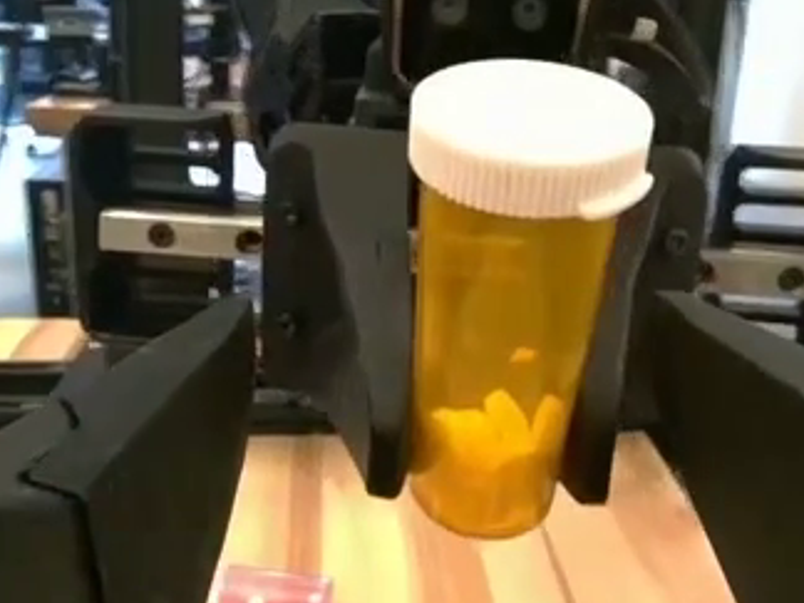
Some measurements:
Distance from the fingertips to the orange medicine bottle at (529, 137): 3.7 centimetres.
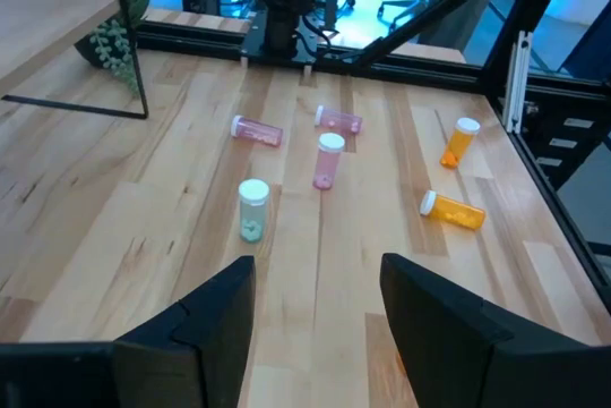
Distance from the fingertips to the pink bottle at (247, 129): 37.5 centimetres.
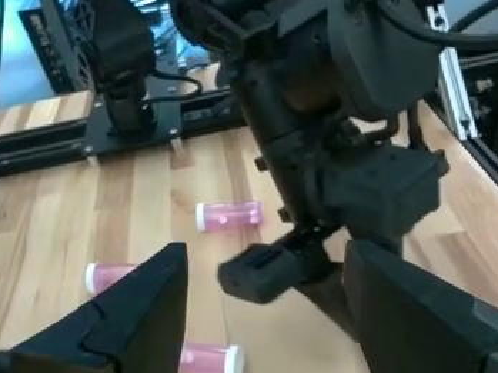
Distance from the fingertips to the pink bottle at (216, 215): 34.6 centimetres.
